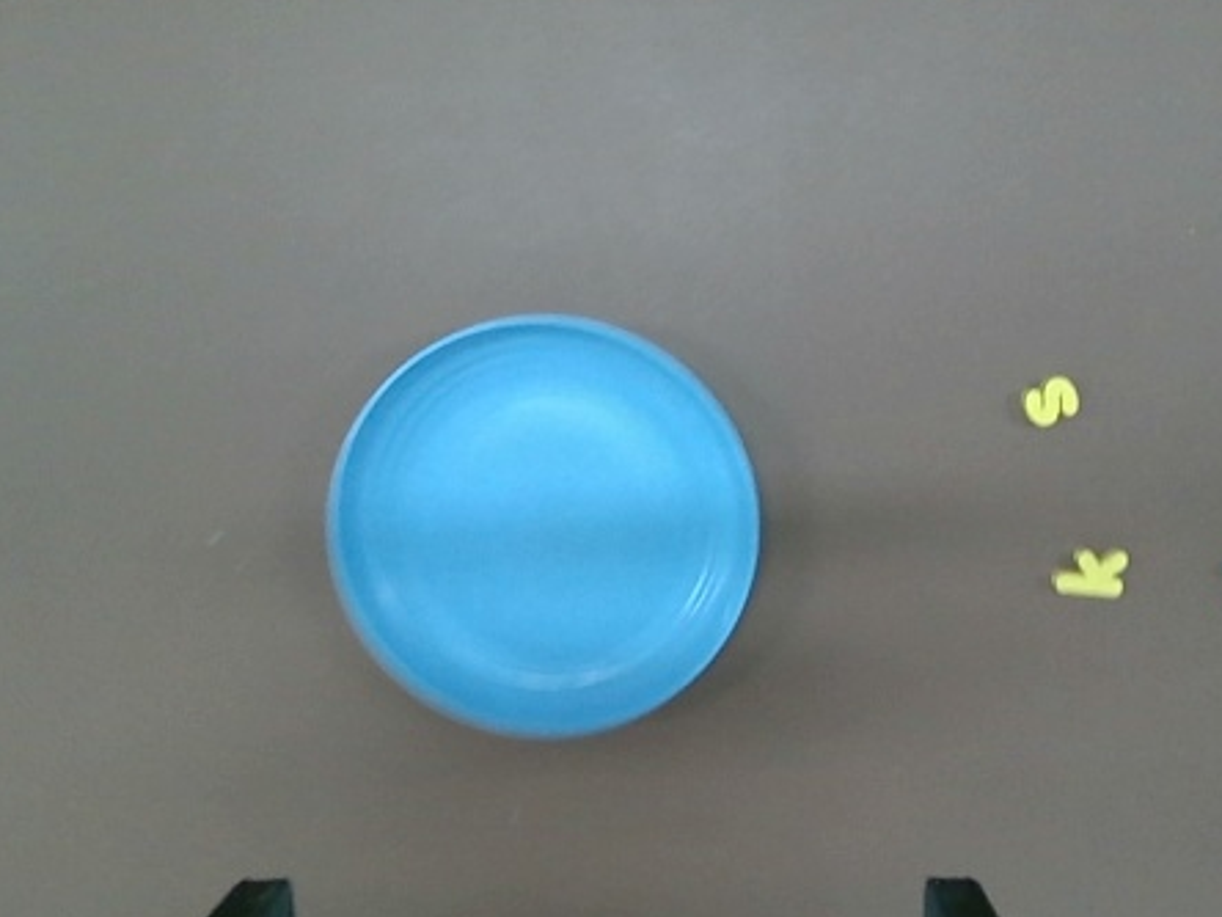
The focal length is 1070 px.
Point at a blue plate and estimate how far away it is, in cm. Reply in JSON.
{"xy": [546, 488], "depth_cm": 50.4}
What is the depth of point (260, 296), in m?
0.493
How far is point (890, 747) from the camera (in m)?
0.538
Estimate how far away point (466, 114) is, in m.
0.480
